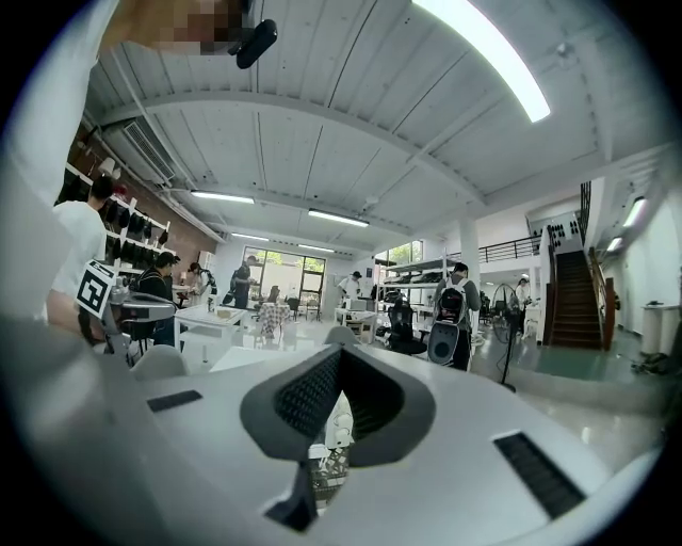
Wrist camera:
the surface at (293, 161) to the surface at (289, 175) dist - 36 cm
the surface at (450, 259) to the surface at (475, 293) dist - 103 cm
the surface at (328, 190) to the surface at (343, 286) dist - 250 cm
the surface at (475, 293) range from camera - 147 cm
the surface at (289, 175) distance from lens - 237 cm
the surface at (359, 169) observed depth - 212 cm
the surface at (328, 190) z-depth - 274 cm
